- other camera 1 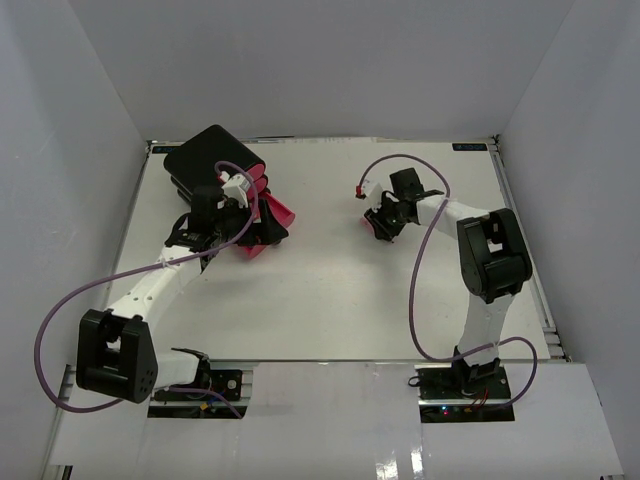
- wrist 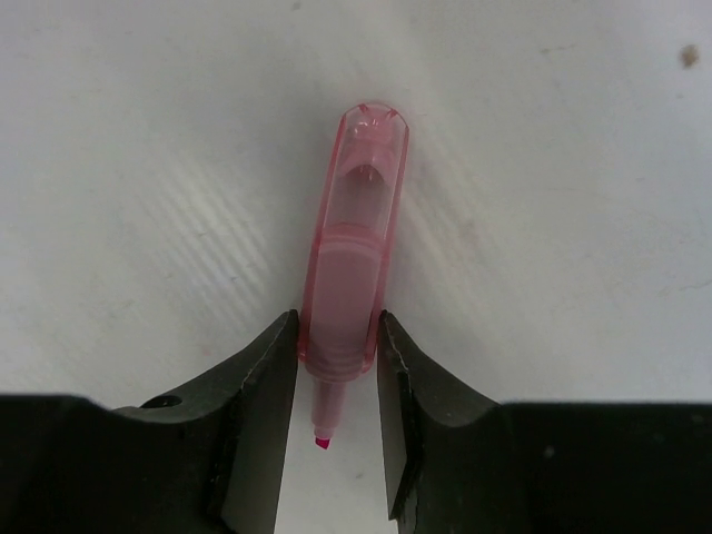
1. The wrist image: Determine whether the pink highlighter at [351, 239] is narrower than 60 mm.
Yes.
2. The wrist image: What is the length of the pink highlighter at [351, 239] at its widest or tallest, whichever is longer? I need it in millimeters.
124
